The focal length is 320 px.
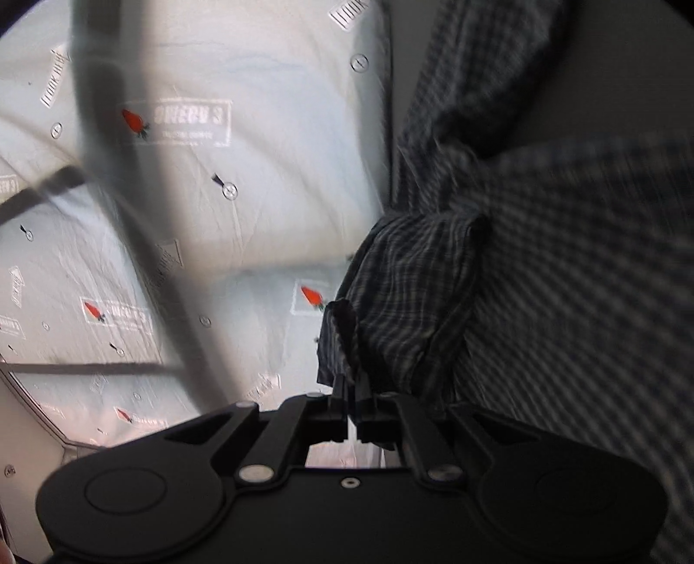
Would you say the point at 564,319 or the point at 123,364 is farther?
the point at 123,364

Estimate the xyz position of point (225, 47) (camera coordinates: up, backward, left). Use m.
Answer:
(0.382, -0.344, 0.192)

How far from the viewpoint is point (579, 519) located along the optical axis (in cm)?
3.6

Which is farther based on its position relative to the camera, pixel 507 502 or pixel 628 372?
pixel 628 372

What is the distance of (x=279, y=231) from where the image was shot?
1.828ft

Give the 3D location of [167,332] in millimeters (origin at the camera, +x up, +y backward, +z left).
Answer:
(-68, -663, 433)

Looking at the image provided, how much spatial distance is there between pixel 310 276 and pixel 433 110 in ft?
1.419

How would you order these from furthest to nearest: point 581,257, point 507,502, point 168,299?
1. point 168,299
2. point 581,257
3. point 507,502

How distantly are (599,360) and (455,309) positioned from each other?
0.115 meters

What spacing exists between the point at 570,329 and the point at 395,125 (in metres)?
0.356

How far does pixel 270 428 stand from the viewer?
76mm

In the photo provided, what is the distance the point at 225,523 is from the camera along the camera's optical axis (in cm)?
4.2

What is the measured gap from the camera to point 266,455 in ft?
0.206

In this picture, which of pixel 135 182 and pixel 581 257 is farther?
pixel 135 182

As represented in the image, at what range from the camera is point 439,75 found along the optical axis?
0.209 metres

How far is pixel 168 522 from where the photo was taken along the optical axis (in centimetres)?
3.8

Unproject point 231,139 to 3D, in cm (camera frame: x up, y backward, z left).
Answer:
(25.9, -44.2, 19.3)

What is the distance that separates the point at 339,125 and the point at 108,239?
19.63 inches

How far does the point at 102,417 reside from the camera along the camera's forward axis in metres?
0.875

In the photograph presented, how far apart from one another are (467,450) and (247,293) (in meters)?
0.609

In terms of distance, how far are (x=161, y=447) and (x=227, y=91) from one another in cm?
50.9

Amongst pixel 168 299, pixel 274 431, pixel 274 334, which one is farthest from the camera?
pixel 274 334

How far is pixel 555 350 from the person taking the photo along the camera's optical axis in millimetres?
129
